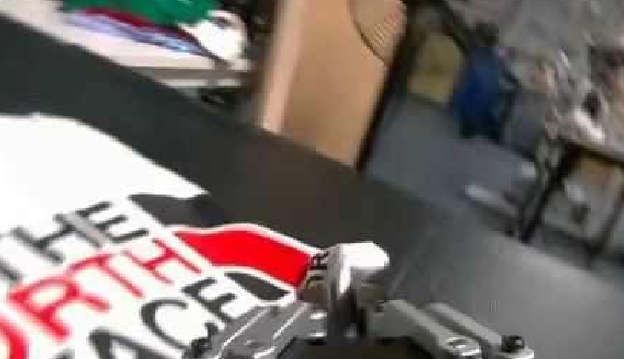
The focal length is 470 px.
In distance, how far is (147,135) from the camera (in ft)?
1.518

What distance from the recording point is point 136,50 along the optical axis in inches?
33.68

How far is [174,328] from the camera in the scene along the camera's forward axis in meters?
0.235

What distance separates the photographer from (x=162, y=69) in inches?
34.56

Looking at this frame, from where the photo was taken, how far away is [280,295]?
26.8 centimetres

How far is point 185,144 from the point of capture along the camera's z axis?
0.441 meters

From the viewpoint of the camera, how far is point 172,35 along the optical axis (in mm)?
913

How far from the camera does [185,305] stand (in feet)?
0.807

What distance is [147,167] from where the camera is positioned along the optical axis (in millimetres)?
396

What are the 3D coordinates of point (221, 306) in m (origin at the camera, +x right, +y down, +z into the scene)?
(-0.048, 0.067, 0.249)

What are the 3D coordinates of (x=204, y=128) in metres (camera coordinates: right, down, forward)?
(-0.108, -0.051, 0.477)
